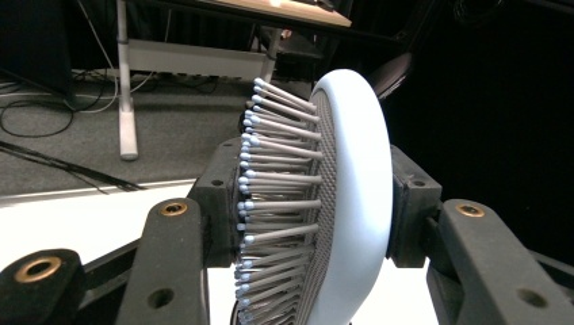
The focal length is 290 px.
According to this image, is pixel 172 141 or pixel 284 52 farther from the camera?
pixel 284 52

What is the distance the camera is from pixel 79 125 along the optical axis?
1.320 meters

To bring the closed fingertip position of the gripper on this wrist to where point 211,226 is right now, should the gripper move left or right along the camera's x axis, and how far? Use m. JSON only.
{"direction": "left", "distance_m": 0.031}

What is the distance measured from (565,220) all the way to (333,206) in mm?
1065

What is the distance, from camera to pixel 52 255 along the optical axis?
0.200 feet

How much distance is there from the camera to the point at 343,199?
79 millimetres

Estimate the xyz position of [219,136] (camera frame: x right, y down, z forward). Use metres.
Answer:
(-0.351, -0.140, 1.553)

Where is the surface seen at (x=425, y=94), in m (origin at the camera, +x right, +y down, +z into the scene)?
(0.587, -0.289, 1.233)

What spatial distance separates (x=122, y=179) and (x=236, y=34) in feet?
3.556

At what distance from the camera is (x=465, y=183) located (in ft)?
3.533

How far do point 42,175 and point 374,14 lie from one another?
4.674ft

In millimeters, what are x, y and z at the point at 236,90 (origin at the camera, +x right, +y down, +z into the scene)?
(-344, -495, 2008)

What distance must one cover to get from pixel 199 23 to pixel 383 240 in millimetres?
1732

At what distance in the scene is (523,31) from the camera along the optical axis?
0.947 meters

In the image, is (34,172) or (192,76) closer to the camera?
(34,172)

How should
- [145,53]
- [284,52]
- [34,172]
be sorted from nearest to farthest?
[34,172] → [145,53] → [284,52]

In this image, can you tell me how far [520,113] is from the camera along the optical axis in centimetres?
93.1

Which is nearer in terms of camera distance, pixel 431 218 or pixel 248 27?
pixel 431 218

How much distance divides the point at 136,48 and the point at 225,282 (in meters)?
1.351

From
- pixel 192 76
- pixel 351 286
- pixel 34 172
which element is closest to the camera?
pixel 351 286

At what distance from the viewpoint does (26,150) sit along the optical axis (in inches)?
44.55

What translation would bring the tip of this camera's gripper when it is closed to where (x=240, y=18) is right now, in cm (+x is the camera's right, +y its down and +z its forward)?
(-15.4, -45.3, 80.4)

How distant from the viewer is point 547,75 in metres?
0.889

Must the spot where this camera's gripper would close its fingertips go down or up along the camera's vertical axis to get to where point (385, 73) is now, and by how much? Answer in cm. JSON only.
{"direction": "up", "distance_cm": 28.3}

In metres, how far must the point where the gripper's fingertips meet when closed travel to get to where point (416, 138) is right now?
1.288

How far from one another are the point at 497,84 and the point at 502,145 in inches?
8.47

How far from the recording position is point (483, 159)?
101.6 centimetres
